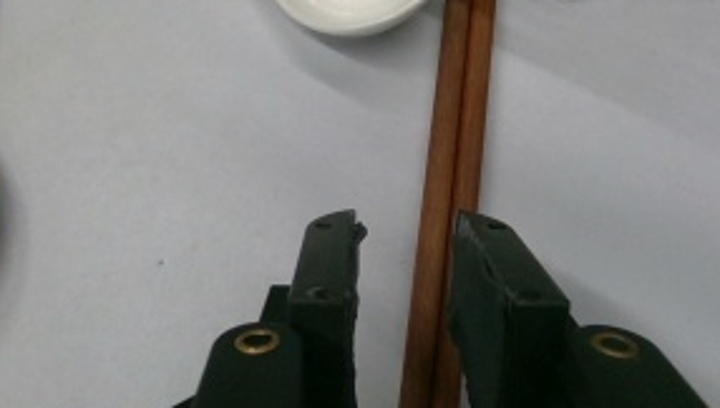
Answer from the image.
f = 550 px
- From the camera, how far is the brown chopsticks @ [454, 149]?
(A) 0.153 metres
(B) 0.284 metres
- A
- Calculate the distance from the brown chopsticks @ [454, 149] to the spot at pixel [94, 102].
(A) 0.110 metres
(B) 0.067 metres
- A
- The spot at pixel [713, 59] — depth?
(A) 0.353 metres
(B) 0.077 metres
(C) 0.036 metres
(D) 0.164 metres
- D
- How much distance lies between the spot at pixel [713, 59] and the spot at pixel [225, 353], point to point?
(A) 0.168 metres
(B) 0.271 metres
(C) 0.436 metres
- A
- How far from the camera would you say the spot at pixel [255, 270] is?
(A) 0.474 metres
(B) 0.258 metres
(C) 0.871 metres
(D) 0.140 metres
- D
